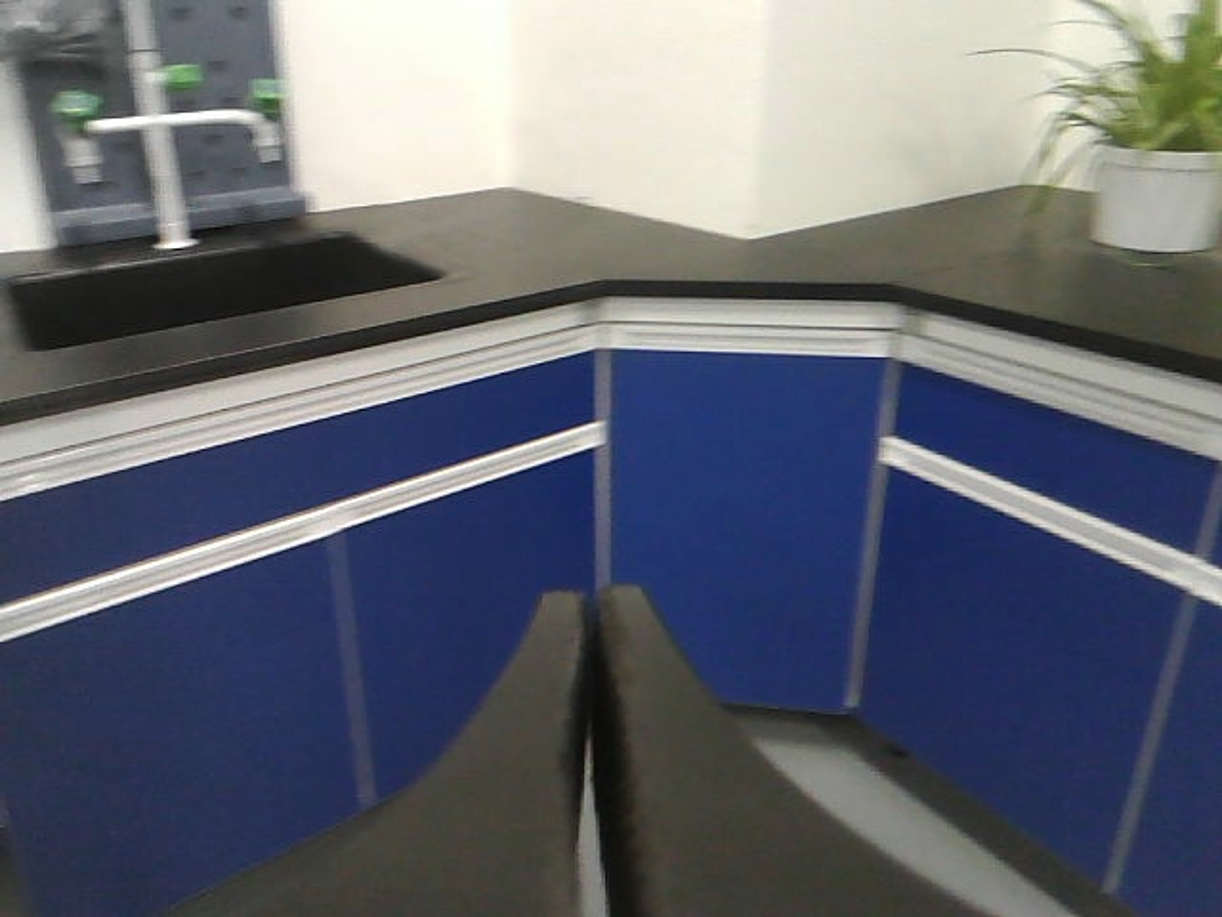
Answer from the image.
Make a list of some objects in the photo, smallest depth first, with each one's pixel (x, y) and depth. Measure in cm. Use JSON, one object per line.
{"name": "blue cabinet", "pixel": [60, 535], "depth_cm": 94.4}
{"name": "blue cabinet", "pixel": [157, 747], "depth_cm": 107.5}
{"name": "blue cabinet", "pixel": [1022, 663], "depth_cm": 113.3}
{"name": "metal faucet", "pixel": [77, 111], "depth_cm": 117.1}
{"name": "green potted plant", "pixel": [1152, 117], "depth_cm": 121.2}
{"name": "blue cabinet", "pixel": [443, 593], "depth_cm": 124.4}
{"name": "blue cabinet", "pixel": [739, 486], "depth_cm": 129.4}
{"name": "black sink", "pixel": [56, 310], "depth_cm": 129.7}

